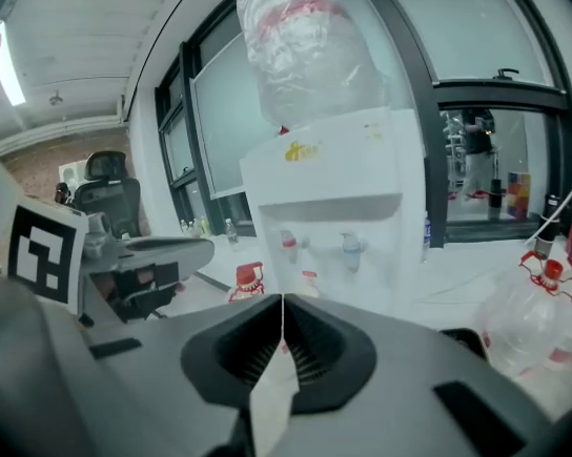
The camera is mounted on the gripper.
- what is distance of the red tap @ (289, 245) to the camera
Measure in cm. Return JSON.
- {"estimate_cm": 26.7}
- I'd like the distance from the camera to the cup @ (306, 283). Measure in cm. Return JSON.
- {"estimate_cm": 34.3}
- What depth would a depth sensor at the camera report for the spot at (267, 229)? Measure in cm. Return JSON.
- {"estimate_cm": 31.8}
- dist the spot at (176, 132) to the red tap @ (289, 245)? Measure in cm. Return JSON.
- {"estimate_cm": 217.0}
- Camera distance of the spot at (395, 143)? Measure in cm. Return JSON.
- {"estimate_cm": 14.4}
